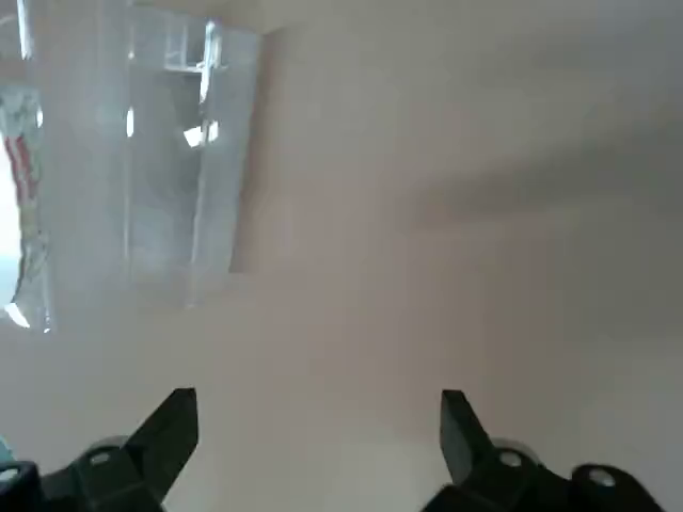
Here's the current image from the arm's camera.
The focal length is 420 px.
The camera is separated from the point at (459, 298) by 39.6 cm.
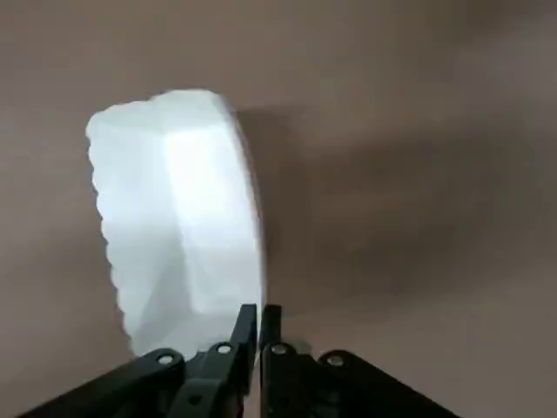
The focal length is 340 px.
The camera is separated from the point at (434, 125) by 20.4 cm.
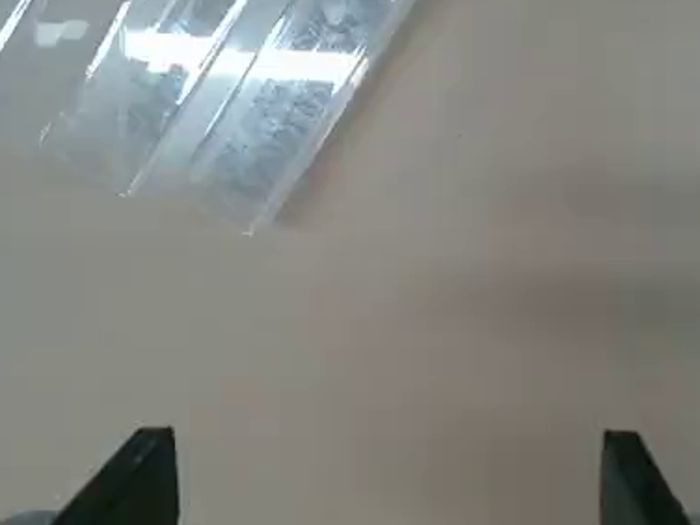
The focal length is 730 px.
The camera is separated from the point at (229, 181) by 60.2 cm.
